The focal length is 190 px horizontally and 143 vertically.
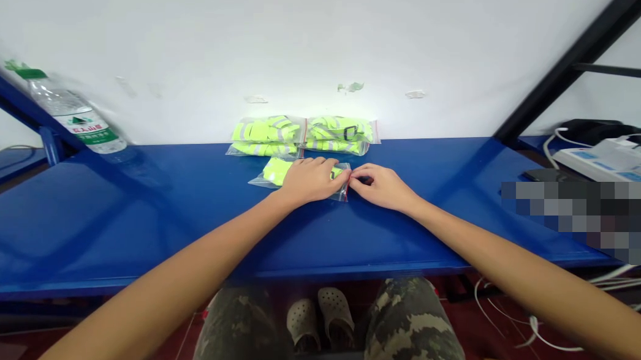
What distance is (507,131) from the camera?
19.76 inches

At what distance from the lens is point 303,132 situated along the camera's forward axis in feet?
1.380

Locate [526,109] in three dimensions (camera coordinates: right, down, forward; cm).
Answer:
(51.2, -23.3, 45.3)

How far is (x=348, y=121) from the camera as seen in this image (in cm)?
42.1

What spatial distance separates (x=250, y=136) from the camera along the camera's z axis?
15.83 inches

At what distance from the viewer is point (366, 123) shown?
1.482ft

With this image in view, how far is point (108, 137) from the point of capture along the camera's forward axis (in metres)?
0.446

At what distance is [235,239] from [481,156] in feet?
2.364

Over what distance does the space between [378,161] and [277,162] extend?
0.318m

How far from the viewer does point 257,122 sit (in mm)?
423

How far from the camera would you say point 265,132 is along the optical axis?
40.7cm

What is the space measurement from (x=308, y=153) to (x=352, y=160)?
0.371ft

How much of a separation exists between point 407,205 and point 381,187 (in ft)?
0.157

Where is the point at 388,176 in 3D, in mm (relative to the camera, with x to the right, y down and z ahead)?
(103, -7, 294)

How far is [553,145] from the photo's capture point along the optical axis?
20.48 inches

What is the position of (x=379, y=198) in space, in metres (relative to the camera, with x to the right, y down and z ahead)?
(0.087, 0.036, 0.290)
